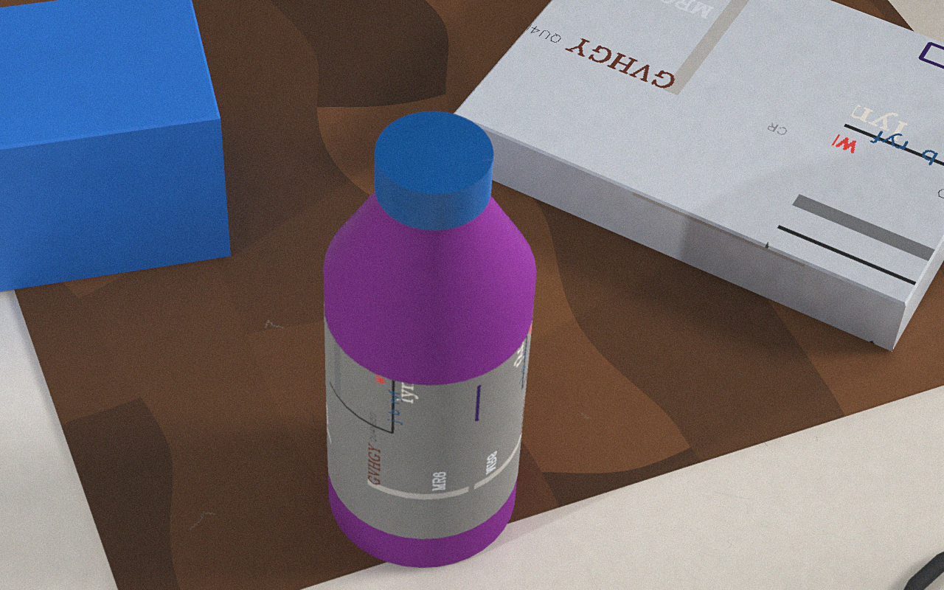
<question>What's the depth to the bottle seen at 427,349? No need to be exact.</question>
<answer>51 centimeters.</answer>
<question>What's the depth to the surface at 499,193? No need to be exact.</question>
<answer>69 centimeters.</answer>
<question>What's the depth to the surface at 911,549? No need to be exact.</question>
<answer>60 centimeters.</answer>
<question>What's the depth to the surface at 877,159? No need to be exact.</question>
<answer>68 centimeters.</answer>
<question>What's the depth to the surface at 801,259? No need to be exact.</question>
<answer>65 centimeters.</answer>
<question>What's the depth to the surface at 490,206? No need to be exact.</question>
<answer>52 centimeters.</answer>
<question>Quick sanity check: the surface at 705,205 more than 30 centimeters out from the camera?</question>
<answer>Yes.</answer>
